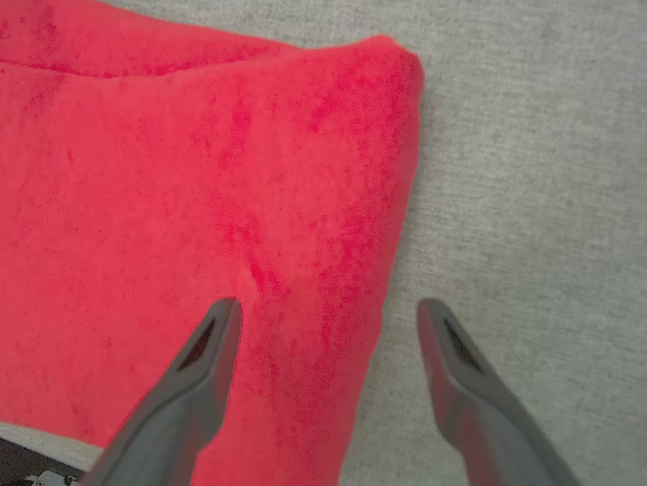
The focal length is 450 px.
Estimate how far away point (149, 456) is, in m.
0.069
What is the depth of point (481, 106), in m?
0.147
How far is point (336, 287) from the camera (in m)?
0.141
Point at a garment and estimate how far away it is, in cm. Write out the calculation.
Position in the image: (99, 167)
Edge pixels: (51, 432), (142, 16)
Apparent span = √((142 − 51)² + (432 − 16)²) = 426 px
Real span ≈ 15.7 cm
Distance = focal length × real span ÷ apparent span = 450 × 15.7 ÷ 426 = 16.6 cm
